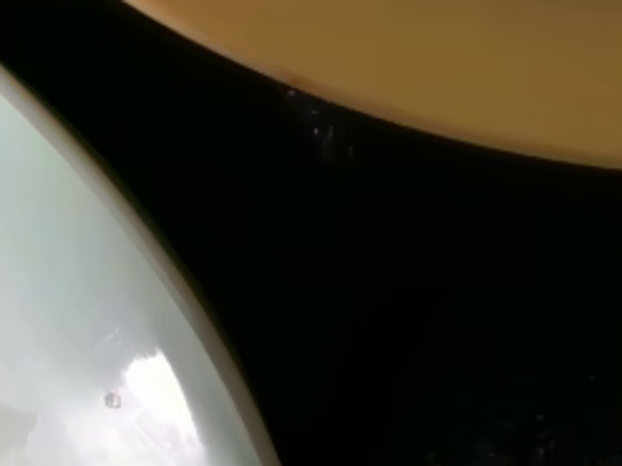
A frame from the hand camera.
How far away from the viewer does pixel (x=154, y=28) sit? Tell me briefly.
Along the camera's viewing axis, pixel (x=154, y=28) is 86 mm out.

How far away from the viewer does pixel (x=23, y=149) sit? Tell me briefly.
Along the camera's viewing axis, pixel (x=23, y=149) is 91 mm out.

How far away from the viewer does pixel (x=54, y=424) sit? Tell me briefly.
Along the camera's viewing axis, pixel (x=54, y=424) is 98 mm out.

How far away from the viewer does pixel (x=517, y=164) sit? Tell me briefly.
Along the camera's viewing axis, pixel (x=517, y=164) is 86 mm out.

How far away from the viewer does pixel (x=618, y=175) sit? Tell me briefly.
Along the camera's viewing axis, pixel (x=618, y=175) is 85 mm out.

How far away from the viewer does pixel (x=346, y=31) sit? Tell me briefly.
Along the camera's viewing axis, pixel (x=346, y=31) is 76 mm out.

